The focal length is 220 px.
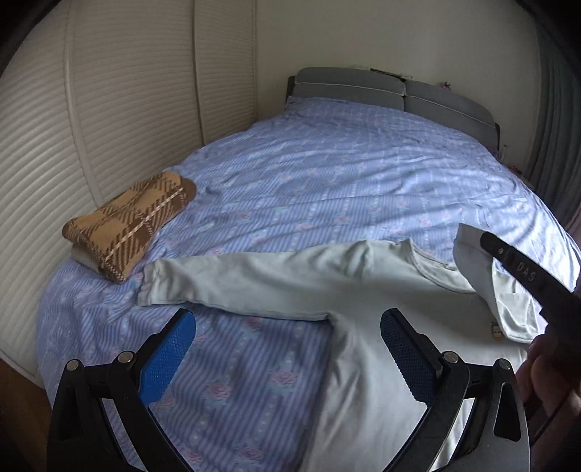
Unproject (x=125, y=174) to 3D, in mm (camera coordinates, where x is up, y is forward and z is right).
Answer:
(376, 888, -844)

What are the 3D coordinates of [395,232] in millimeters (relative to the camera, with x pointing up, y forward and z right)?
(23, 334, 176)

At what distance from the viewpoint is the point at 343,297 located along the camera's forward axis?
255 millimetres

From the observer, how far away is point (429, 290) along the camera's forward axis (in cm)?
25.1

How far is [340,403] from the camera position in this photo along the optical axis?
169mm

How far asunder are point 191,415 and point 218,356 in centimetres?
7.2

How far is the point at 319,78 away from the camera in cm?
142.4

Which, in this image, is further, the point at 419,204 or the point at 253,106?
the point at 253,106

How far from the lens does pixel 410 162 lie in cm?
57.1

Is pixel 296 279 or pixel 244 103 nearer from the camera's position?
pixel 296 279

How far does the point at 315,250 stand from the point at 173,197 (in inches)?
10.69

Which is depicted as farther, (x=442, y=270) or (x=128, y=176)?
(x=128, y=176)

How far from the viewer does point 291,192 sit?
1.426ft

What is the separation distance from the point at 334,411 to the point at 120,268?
33.9 centimetres

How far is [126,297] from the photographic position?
0.854ft

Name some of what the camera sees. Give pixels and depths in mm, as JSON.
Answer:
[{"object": "folded brown plaid cloth", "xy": [127, 224], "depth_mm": 285}, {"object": "shirt", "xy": [363, 291], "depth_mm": 259}, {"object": "bed", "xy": [327, 174], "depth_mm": 491}]

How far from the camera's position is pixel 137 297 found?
0.852ft

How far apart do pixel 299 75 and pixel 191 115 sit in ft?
3.178
